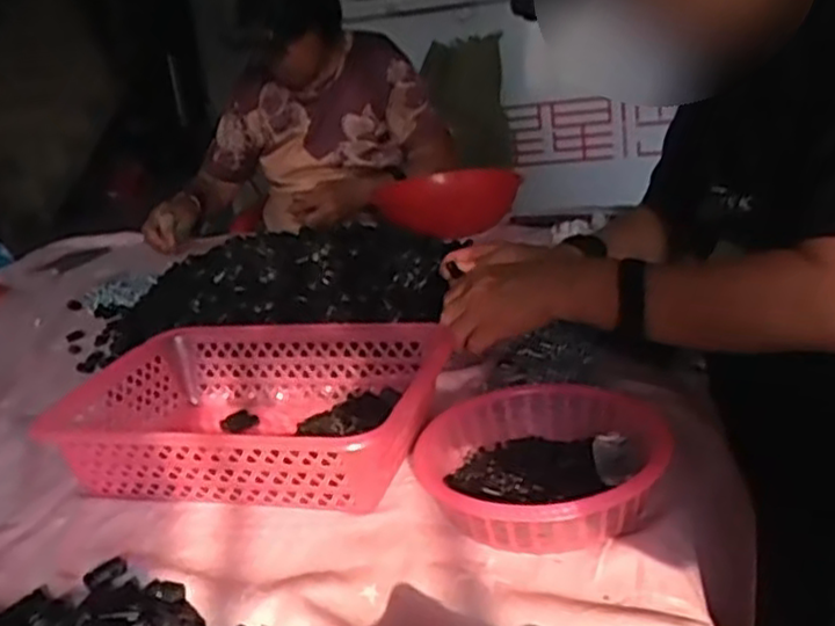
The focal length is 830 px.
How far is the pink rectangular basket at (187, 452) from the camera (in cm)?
69.9
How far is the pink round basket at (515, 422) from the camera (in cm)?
58.3
